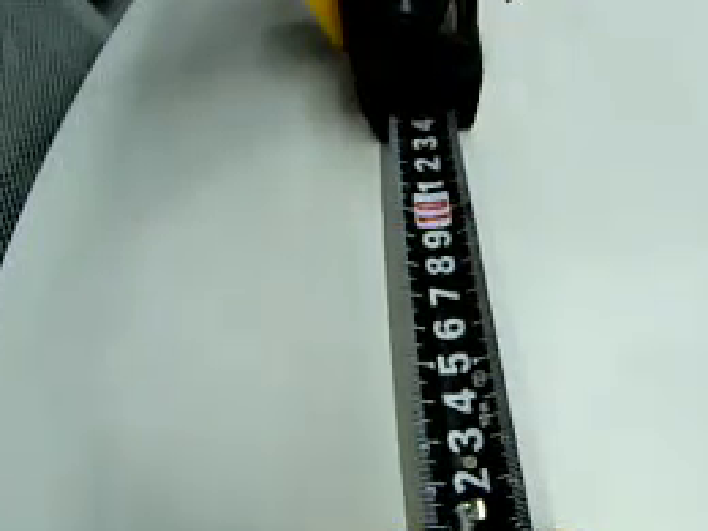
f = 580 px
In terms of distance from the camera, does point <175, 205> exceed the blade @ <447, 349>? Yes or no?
yes
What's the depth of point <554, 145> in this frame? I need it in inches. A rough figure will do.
7in
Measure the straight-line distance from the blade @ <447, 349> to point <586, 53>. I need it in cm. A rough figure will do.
15cm
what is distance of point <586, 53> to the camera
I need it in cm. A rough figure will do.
21cm
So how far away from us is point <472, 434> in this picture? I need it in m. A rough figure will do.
0.13m
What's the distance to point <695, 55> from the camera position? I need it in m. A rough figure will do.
0.20m
